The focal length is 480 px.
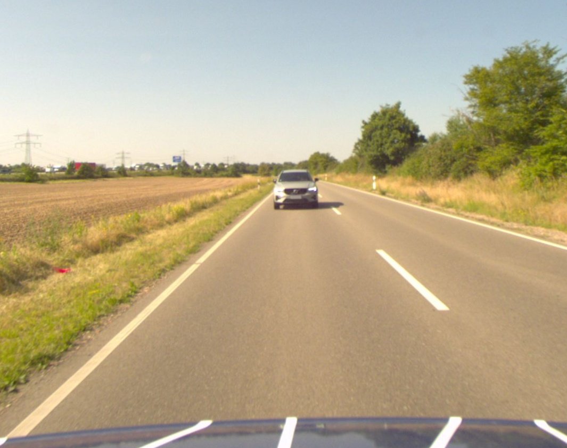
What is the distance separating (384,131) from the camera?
4625cm

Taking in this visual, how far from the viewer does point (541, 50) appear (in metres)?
19.9

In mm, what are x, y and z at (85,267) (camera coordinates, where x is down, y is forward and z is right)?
(788, 9274, -3690)

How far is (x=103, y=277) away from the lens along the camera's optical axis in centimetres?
822

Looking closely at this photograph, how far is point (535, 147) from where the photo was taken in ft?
66.0

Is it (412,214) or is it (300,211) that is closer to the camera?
(412,214)

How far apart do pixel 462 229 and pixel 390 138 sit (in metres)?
34.5

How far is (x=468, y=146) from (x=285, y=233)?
16.2 metres

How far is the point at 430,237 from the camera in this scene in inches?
449

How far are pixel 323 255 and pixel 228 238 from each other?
11.7 ft

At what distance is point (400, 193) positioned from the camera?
91.5 ft

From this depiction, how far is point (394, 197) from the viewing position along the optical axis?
1060 inches

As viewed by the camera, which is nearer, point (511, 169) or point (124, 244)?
point (124, 244)

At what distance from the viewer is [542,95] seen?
67.4 feet

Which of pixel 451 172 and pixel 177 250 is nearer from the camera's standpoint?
pixel 177 250

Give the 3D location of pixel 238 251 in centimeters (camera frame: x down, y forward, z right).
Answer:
(55, 1061, -96)

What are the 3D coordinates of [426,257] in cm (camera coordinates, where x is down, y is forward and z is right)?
(60, 900, 266)

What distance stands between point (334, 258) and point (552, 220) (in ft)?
21.7

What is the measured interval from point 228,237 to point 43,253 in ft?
14.6

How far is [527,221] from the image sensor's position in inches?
502

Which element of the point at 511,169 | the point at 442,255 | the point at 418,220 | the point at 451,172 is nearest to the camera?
the point at 442,255

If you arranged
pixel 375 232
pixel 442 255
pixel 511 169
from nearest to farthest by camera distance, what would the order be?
pixel 442 255, pixel 375 232, pixel 511 169

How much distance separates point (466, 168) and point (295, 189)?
12.0 m
